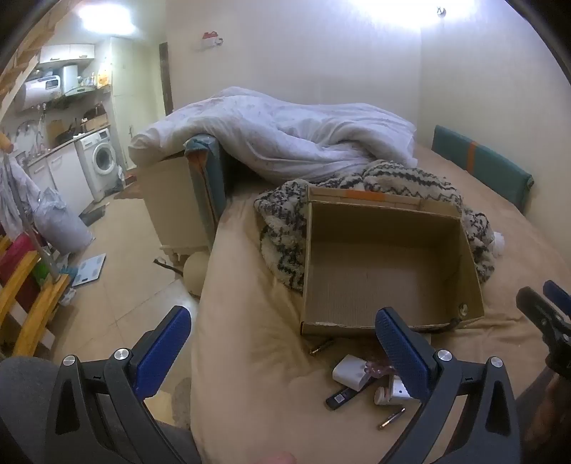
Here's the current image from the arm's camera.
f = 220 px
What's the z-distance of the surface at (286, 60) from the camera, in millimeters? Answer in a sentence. The z-distance from the camera to the surface at (286, 60) is 1220 mm.
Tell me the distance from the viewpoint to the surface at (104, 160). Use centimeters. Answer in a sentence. Looking through the camera, the surface at (104, 160) is about 192.2 cm away.
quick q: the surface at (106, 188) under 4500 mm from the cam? yes
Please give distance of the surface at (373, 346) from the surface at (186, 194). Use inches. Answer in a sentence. The actual distance between the surface at (373, 346) and the surface at (186, 194) is close to 31.5 in.
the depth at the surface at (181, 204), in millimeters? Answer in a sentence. The distance between the lens and the surface at (181, 204) is 823 mm.
